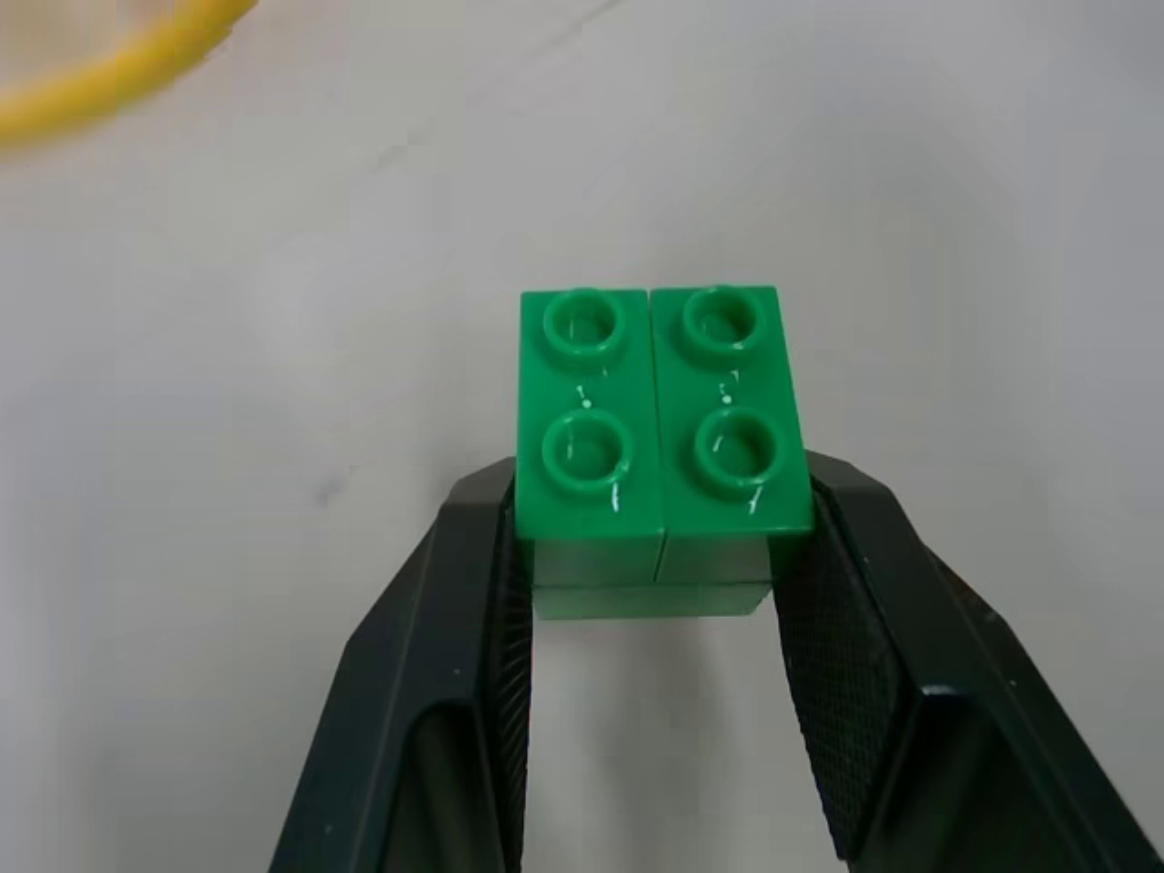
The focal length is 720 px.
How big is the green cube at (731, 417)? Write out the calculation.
Actual span: about 3.7 cm
Endpoints: (729, 288), (735, 584)
Span in pixels = sqrt((735 - 729)^2 + (584 - 288)^2) = 296 px
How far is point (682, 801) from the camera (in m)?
0.105
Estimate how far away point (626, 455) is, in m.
0.078
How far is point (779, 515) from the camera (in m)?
0.077
